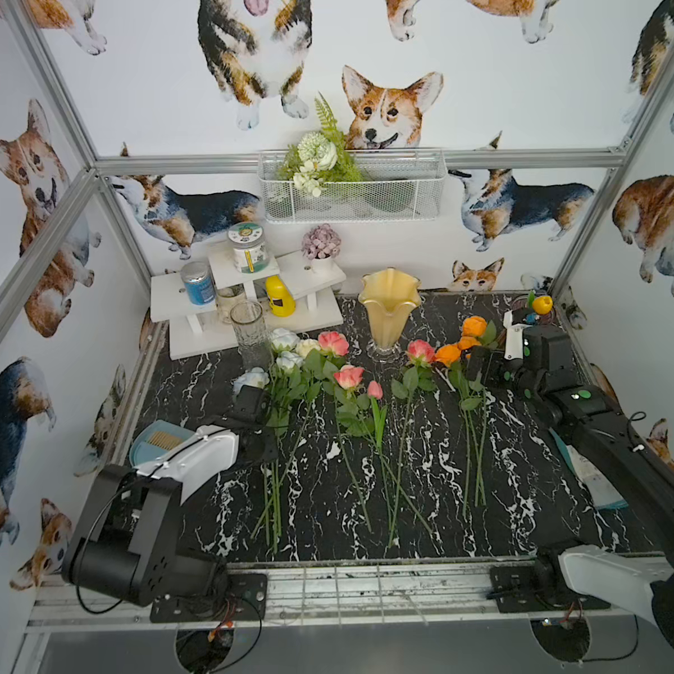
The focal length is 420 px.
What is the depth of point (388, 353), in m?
1.081
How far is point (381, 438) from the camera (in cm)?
94.5
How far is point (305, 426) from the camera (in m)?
0.973
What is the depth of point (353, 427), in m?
0.949
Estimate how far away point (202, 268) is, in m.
0.982
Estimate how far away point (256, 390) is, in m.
0.751
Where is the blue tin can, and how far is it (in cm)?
(199, 279), 94.7 cm
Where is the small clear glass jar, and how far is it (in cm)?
(228, 296), 111.5 cm
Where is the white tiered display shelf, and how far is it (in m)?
(288, 294), 1.055 m
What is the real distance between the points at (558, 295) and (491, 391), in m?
0.452
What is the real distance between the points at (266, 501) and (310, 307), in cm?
53.1
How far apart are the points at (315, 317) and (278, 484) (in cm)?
47.4
